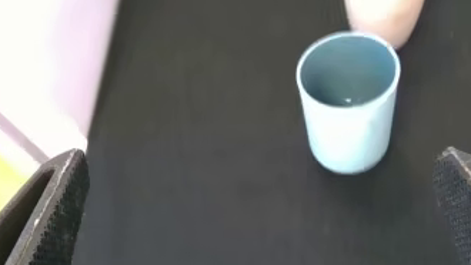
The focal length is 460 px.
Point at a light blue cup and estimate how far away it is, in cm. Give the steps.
Position in the image: (348, 67)
Edges: (348, 32), (348, 173)
Apparent size = 173 - 32 = 141 px
Physical size ≈ 11.2 cm
Distance from the camera = focal length · physical size / apparent size = 460 · 11.2 / 141 = 36.5 cm
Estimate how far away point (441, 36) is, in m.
0.439
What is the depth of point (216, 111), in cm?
46.9
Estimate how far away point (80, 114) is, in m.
0.495
